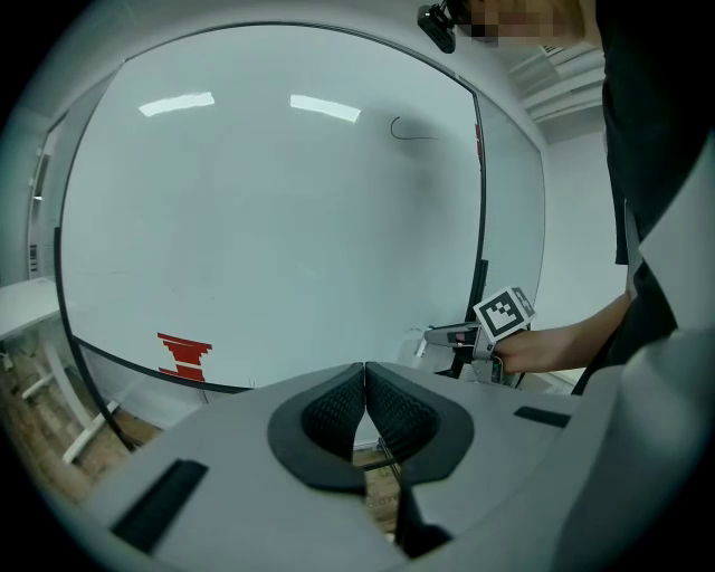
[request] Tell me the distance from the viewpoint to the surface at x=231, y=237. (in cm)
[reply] 22.7
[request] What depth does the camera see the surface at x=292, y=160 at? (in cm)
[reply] 23.0
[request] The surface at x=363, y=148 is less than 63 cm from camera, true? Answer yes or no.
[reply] yes
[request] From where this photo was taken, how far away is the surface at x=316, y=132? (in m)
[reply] 0.230
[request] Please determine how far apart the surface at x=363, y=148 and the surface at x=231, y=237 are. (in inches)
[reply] 10.8
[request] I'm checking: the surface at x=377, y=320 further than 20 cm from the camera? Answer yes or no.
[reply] yes
